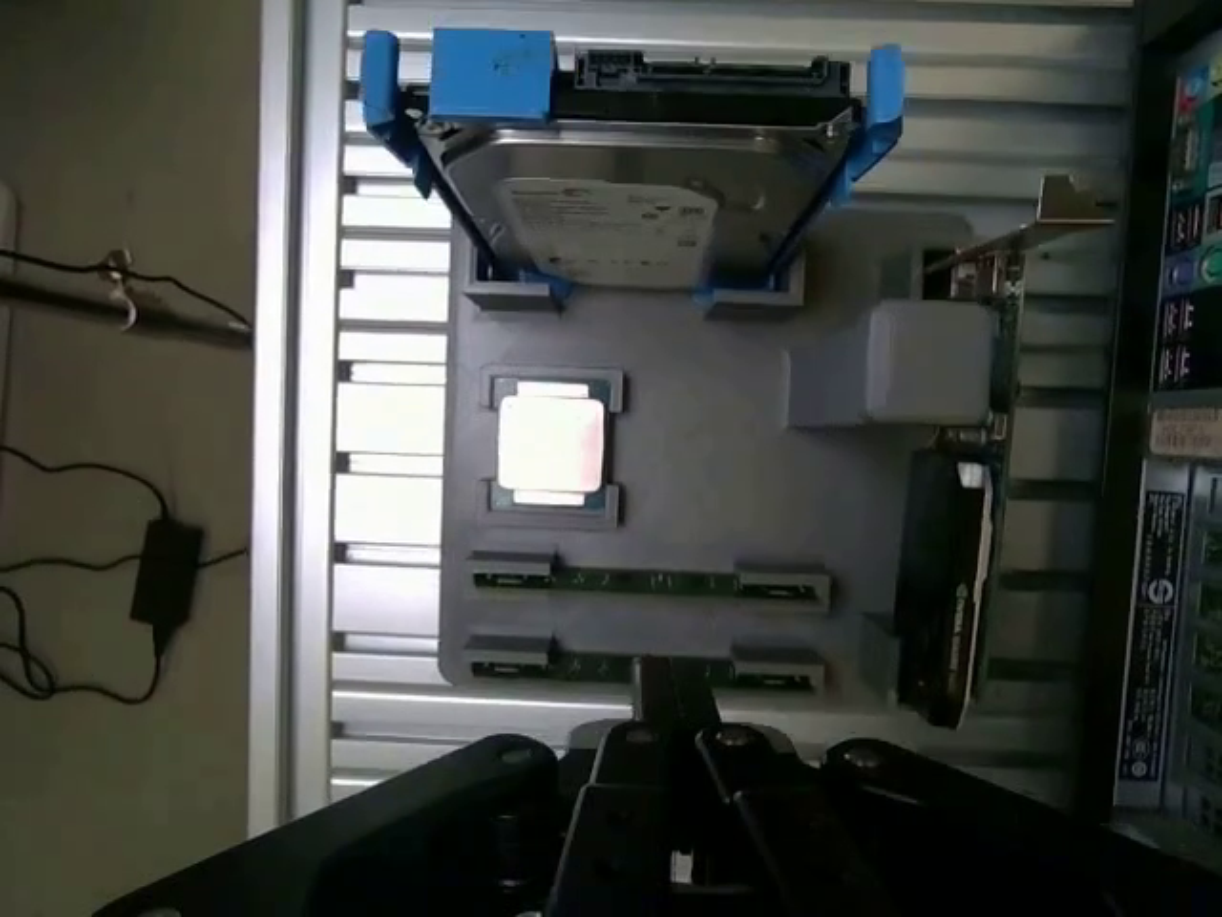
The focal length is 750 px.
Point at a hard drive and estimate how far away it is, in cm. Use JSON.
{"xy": [632, 211], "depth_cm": 21.1}
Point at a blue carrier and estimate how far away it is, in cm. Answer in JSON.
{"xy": [485, 77], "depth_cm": 16.0}
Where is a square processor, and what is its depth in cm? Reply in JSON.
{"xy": [556, 444], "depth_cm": 30.2}
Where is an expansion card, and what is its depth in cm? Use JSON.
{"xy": [951, 574], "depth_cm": 24.4}
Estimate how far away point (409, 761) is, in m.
0.333
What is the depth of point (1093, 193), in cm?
31.3
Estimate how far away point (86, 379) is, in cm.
117.7
